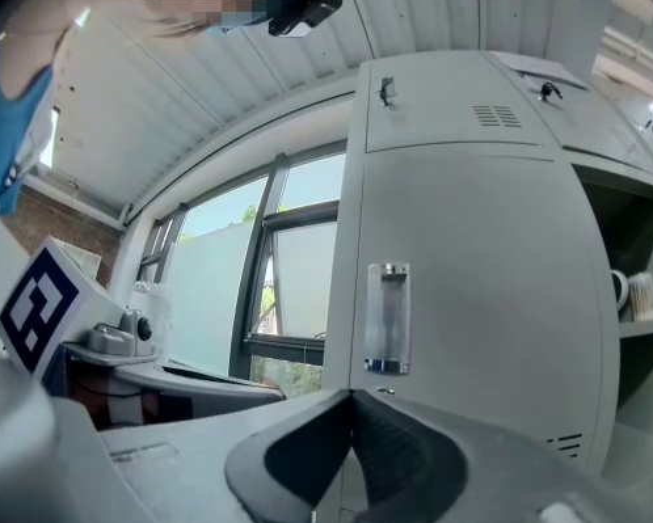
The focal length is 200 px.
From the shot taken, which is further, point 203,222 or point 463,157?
point 203,222

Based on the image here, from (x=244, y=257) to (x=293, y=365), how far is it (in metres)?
0.908

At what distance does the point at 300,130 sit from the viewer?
1501 mm

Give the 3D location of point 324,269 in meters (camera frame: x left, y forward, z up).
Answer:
(0.013, 1.249, -0.049)

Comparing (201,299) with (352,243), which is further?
(201,299)

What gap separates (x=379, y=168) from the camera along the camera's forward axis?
250 millimetres

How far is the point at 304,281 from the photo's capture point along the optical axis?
1.304 m

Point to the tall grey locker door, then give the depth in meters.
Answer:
(485, 282), 0.147 meters

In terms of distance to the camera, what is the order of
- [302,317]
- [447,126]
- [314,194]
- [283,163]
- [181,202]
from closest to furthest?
[447,126], [302,317], [314,194], [283,163], [181,202]

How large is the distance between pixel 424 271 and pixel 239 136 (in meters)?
2.158

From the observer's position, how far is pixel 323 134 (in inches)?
59.69

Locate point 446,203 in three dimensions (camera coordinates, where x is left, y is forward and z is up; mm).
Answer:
(-128, 191, 67)

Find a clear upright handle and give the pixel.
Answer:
(387, 319)

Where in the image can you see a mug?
(619, 291)

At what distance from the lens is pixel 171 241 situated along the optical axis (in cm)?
242.3

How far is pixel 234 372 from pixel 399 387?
4.433 feet

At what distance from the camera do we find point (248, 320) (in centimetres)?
126.2

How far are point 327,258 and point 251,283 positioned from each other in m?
0.557

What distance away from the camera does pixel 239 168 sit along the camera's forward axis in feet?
6.443

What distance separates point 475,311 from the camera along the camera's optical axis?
142mm
